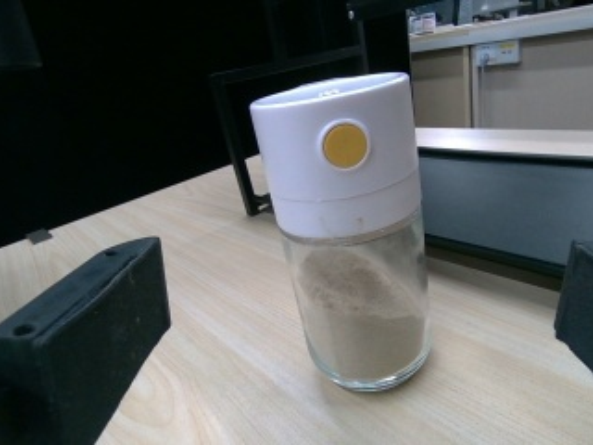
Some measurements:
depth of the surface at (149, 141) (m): 1.327
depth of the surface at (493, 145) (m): 0.537
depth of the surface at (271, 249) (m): 0.379
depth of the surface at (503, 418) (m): 0.171
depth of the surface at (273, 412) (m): 0.203
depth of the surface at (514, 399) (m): 0.178
